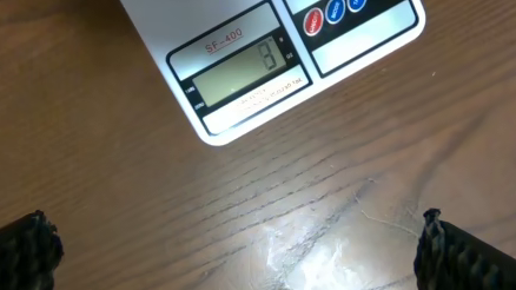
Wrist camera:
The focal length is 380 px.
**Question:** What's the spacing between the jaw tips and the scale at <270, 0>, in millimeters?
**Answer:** approx. 152 mm

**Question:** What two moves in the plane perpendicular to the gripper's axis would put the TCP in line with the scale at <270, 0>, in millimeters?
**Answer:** right 17 mm / up 31 mm

